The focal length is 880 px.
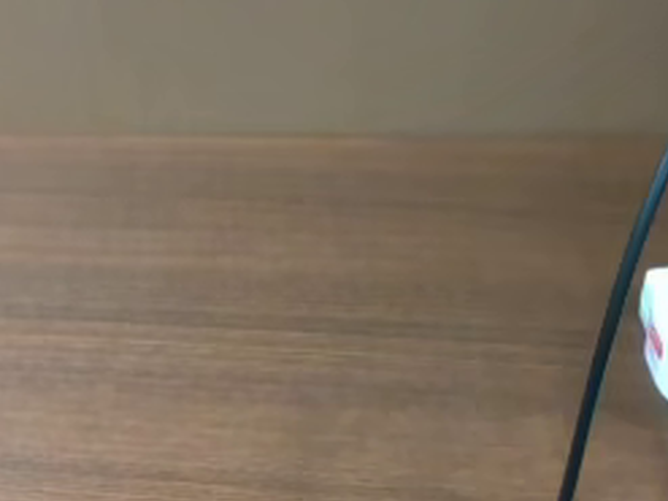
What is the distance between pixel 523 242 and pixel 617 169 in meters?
0.12

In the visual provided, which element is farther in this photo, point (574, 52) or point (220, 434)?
point (574, 52)

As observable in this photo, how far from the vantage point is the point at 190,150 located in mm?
624

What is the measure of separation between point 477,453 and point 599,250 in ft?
0.59

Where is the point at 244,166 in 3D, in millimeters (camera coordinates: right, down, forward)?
(-62, -58, 600)

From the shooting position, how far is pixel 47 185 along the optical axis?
22.76 inches

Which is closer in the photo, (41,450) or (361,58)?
(41,450)

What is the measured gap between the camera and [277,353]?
1.388ft

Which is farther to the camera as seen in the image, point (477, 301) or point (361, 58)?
point (361, 58)

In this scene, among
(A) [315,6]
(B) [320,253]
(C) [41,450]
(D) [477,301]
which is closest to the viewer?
(C) [41,450]

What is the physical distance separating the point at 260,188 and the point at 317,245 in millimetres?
82

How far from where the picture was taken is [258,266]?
19.30 inches

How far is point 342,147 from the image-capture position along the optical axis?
623 mm

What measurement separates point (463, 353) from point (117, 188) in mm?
271

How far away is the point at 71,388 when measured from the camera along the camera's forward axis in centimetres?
40.3

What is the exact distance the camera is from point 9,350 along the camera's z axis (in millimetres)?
428

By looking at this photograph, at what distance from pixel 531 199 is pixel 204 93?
247mm

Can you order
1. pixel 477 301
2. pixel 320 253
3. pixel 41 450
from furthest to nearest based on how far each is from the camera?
pixel 320 253 > pixel 477 301 > pixel 41 450

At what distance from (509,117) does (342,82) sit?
0.405ft

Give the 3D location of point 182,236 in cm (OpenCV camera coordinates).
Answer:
(-9.0, -0.9, 51.8)

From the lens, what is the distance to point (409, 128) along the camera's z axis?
0.64 metres

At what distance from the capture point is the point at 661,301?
36.1 cm

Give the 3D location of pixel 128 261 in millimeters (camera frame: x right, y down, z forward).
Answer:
(-117, 6, 495)
